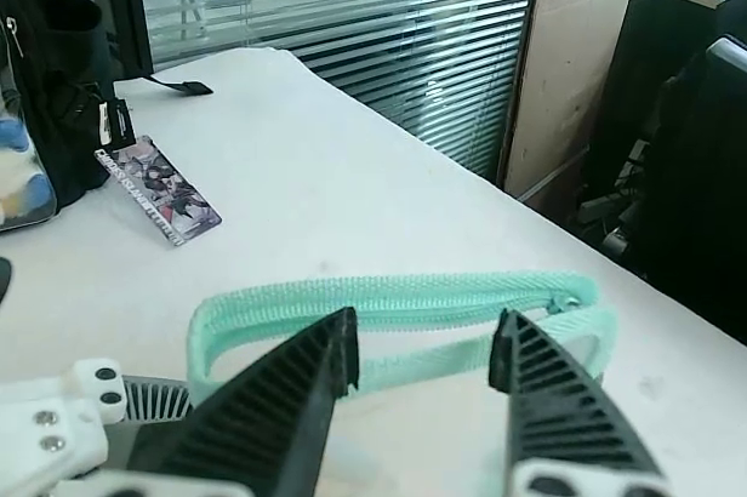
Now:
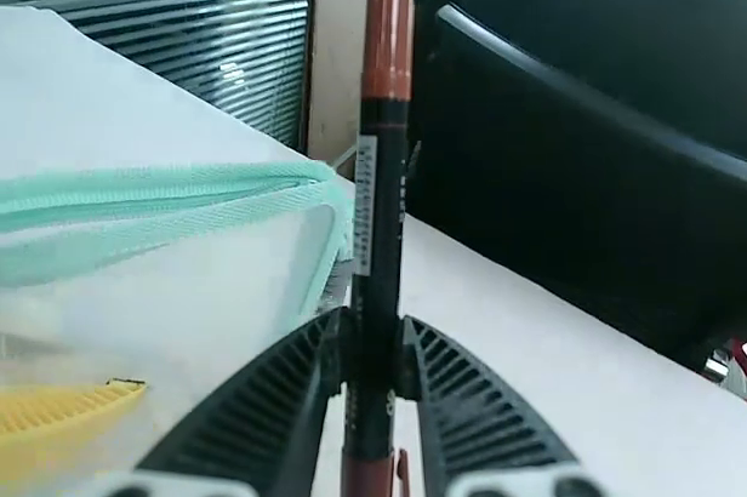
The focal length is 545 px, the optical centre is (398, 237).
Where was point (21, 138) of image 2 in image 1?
[254, 180]
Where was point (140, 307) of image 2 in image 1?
hidden
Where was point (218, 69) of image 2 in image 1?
[427, 95]
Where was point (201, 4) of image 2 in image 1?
[418, 32]
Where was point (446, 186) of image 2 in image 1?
[687, 243]
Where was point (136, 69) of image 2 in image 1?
[357, 107]
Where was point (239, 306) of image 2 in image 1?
[447, 383]
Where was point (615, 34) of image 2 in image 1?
out of view
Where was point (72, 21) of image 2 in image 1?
[301, 57]
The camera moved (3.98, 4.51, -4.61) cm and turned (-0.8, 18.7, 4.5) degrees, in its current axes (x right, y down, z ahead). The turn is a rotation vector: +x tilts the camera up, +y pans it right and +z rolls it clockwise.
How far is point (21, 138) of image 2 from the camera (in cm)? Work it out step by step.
Match in image 1: (254, 180)
Lens distortion: small
Corrected for the turn = (254, 180) rotated by (0.8, -18.7, -4.5) degrees = (32, 184)
Parallax in y = 184 − 138 = 46 px
Pixels from centre = 184 − 237 = -53 px
Depth = (focal length × move down − pixels from centre × move ahead) ÷ parallax = (545 × 4.51 − (-53) × (-4.61)) ÷ 46 = (2457.95 − 244.33) ÷ 46 = 2213.62 ÷ 46 = 48.1 cm
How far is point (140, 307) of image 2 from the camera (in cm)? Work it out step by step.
Match in image 1: hidden, so can't triangulate
Depth ≈ 39.2 cm
